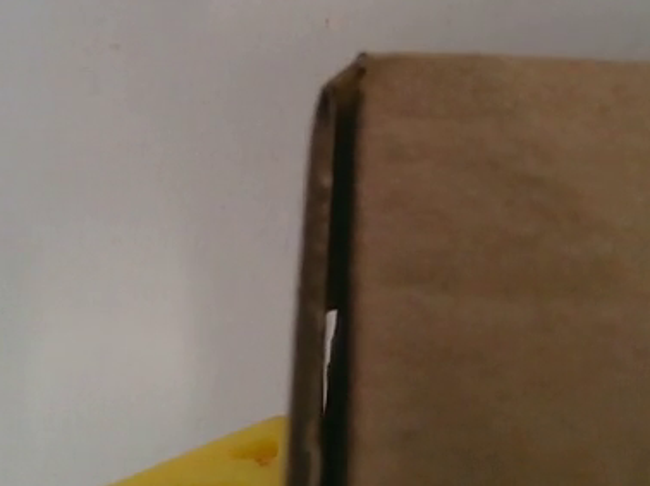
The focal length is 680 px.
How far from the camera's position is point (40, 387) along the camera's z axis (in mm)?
176

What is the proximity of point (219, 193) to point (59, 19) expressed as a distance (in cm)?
4.6

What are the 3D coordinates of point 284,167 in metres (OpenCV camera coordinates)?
(-0.008, -0.015, 0.130)

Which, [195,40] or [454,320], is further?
[195,40]

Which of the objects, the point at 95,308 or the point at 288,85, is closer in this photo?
the point at 288,85

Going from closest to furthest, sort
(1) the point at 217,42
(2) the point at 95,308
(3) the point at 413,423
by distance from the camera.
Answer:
(3) the point at 413,423
(1) the point at 217,42
(2) the point at 95,308

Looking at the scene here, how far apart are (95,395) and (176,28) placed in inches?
3.86

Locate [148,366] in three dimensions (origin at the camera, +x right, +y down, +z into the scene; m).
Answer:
(-0.042, 0.029, 0.163)

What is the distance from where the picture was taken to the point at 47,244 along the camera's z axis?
153mm

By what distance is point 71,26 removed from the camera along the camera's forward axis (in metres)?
0.126

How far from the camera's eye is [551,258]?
79mm

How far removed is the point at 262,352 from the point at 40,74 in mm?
75

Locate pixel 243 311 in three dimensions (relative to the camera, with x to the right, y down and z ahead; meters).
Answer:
(-0.018, 0.015, 0.149)

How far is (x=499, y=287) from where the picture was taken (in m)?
0.076

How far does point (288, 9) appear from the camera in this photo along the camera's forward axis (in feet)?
0.379

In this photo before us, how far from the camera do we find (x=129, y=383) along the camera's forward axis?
16.7 centimetres

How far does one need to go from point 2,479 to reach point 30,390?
0.133 ft

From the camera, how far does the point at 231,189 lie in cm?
13.5

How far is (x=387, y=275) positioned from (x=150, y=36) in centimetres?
7.4

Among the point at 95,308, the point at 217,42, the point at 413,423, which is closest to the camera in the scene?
the point at 413,423

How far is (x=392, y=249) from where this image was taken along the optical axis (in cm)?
8.0

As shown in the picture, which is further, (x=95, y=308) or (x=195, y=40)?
(x=95, y=308)
